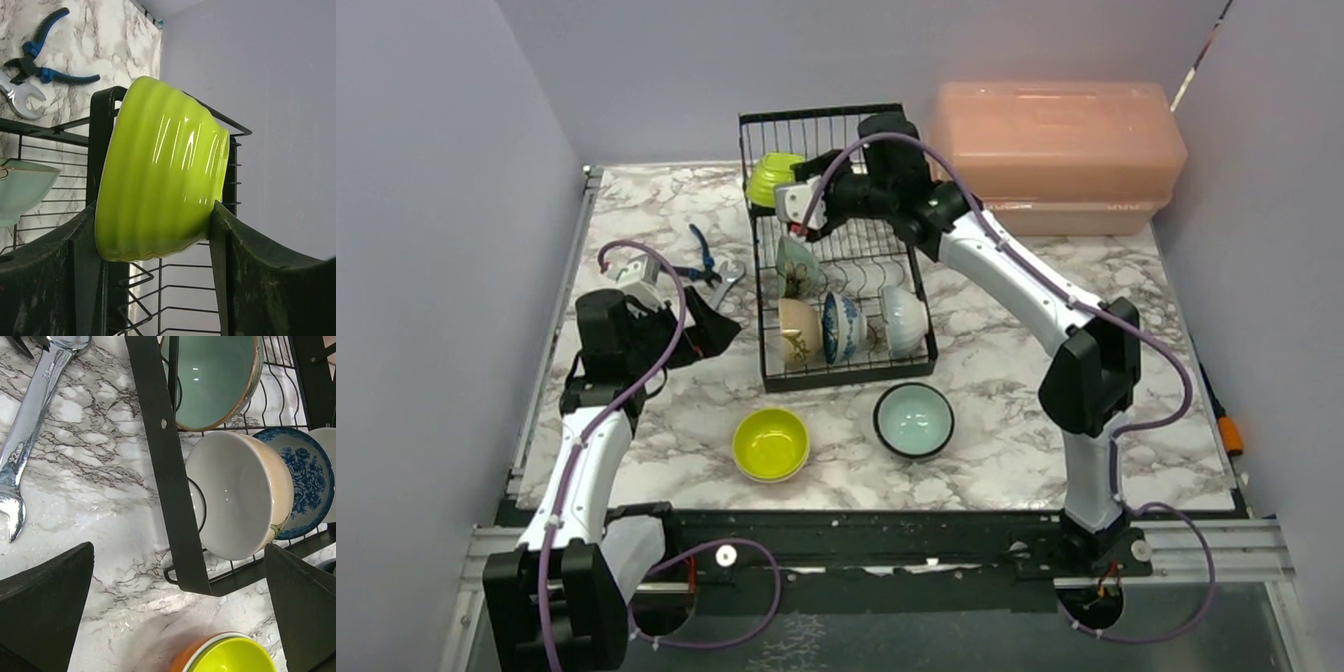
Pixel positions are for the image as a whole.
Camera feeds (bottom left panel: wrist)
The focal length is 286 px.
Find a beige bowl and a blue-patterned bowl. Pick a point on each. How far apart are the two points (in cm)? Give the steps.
Beige bowl: at (236, 497), depth ≈ 28.1 cm
Blue-patterned bowl: at (302, 481), depth ≈ 32.0 cm
Difference in the image plane ≈ 8.2 cm
Depth difference = 32.0 - 28.1 = 3.9 cm
Total distance = √(difference in the image plane² + depth difference²) = √(8.2² + 3.9²) = 9.1 cm
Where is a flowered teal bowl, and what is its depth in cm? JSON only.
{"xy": [214, 376], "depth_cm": 27.8}
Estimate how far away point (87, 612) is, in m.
0.25
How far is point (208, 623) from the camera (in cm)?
31.9
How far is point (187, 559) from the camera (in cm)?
25.4
